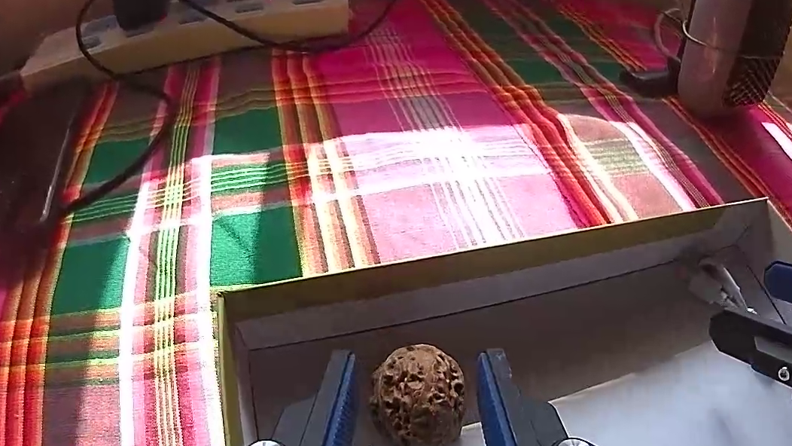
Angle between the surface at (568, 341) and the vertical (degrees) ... 88
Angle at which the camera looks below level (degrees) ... 47
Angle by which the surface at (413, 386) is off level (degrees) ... 20
